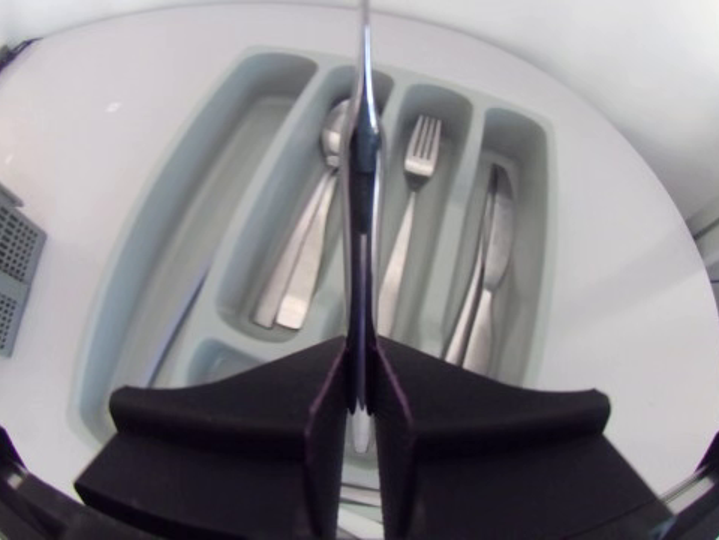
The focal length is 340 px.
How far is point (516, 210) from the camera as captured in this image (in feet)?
0.849

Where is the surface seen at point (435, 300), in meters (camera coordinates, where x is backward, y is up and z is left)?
(-0.214, -0.020, -0.048)

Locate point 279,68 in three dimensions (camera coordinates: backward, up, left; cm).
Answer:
(-26.4, 18.1, 7.4)

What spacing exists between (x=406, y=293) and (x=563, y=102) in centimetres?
33.3

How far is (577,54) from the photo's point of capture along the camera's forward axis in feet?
1.132

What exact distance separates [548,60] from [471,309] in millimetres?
415

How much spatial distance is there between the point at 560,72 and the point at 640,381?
1.429ft

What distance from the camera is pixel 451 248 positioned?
0.745 ft

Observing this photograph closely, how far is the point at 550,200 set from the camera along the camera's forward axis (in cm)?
20.9

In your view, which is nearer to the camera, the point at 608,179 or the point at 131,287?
the point at 131,287

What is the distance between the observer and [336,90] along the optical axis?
0.852 feet

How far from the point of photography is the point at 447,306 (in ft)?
0.698

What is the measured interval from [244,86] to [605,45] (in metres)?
0.481

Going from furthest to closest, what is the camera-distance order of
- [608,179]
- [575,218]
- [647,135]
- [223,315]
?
1. [647,135]
2. [608,179]
3. [575,218]
4. [223,315]

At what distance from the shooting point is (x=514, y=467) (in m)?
0.039

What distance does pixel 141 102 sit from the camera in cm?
30.9

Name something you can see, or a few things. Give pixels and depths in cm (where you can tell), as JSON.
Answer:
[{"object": "fork", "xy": [420, 165], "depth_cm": 27.1}, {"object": "knife", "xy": [366, 179]}, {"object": "organizer", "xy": [223, 210], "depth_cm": 25.6}]

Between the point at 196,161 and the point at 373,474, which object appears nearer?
the point at 373,474
